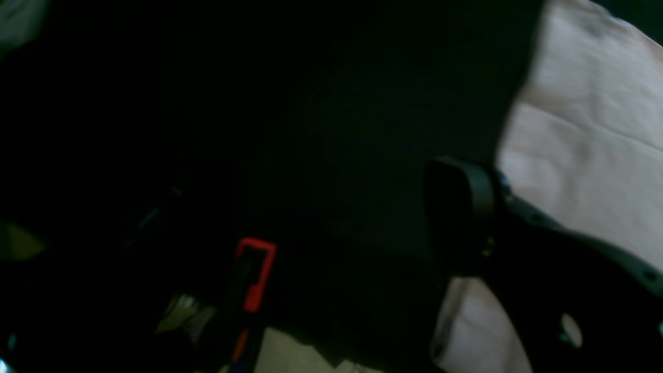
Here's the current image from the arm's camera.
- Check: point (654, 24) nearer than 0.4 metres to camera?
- yes
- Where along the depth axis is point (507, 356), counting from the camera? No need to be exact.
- 0.21 metres
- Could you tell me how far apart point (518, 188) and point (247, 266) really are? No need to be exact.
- 0.22 metres
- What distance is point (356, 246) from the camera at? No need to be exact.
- 0.23 metres
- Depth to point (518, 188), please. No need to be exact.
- 0.23 metres
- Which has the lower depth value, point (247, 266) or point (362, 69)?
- point (247, 266)
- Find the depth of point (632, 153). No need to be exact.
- 0.23 metres
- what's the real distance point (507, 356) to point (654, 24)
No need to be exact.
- 0.31 metres
